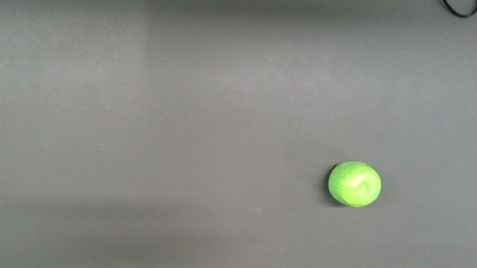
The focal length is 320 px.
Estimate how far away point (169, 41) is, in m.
0.510
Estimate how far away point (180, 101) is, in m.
0.528
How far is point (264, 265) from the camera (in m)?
0.584
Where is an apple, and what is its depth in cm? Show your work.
Position in the image: (354, 184)
Edge pixels: (330, 175), (379, 192)
Size in the image = √((379 − 330)² + (192 − 175)²) = 52 px
True size ≈ 7.7 cm
Depth = focal length × true size ÷ size in the image = 320 × 7.7 ÷ 52 = 47.4 cm
